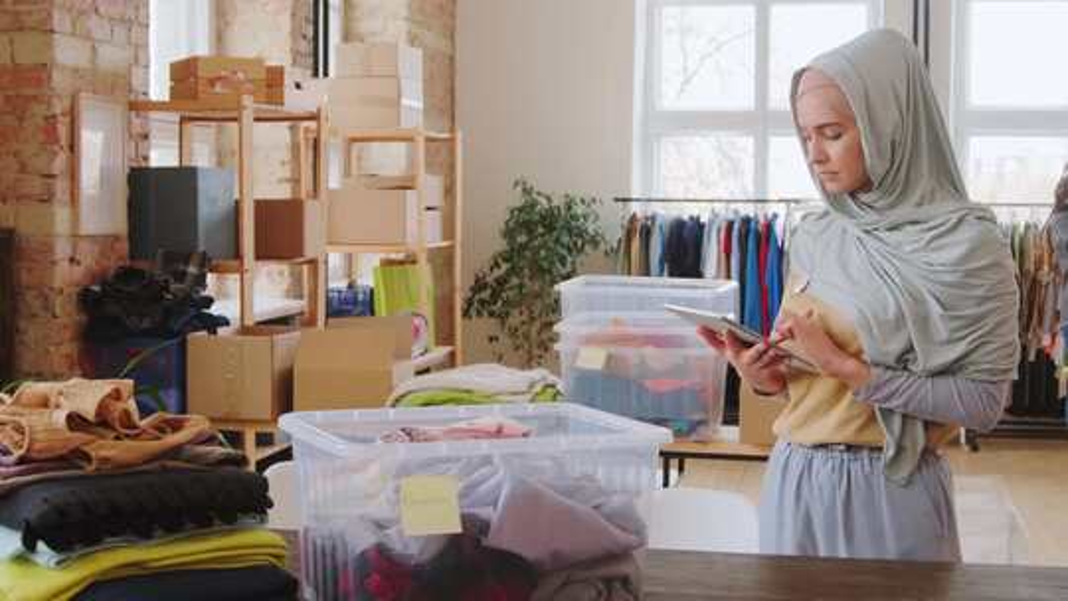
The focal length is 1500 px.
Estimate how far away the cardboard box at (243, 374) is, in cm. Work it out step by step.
Edges: (185, 374), (293, 374)
Physical size ≈ 32.6 cm
Size in the image = 293 - 185 = 108 px
Depth = focal length · physical size / size in the image = 1500 · 32.6 / 108 = 452.8 cm
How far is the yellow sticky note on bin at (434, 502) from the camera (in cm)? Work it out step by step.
Edges: (399, 505), (460, 505)
Physical size ≈ 5.8 cm
Size in the image = 460 - 399 = 61 px
Depth = focal length · physical size / size in the image = 1500 · 5.8 / 61 = 142.6 cm
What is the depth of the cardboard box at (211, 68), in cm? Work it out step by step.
Edges: (168, 67), (265, 67)
Physical size ≈ 31.2 cm
Size in the image = 265 - 168 = 97 px
Depth = focal length · physical size / size in the image = 1500 · 31.2 / 97 = 482.5 cm
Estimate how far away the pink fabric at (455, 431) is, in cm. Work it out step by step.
Edges: (382, 435), (530, 429)
Physical size ≈ 15.7 cm
Size in the image = √((530 - 382)² + (435 - 429)²) = 148 px
Depth = focal length · physical size / size in the image = 1500 · 15.7 / 148 = 159.1 cm
